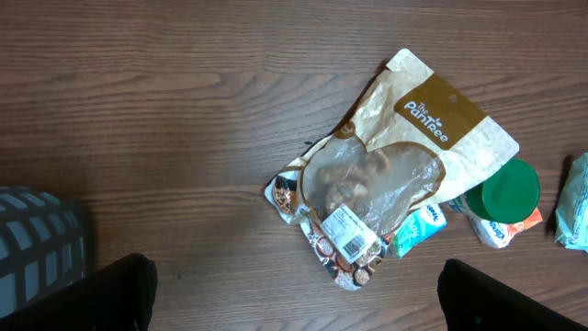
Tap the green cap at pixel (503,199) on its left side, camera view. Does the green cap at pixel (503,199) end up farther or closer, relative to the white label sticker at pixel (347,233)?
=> Farther
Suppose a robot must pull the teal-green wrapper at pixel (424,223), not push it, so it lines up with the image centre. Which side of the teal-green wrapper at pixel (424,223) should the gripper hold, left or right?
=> Left
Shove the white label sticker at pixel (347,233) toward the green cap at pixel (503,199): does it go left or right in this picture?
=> Right
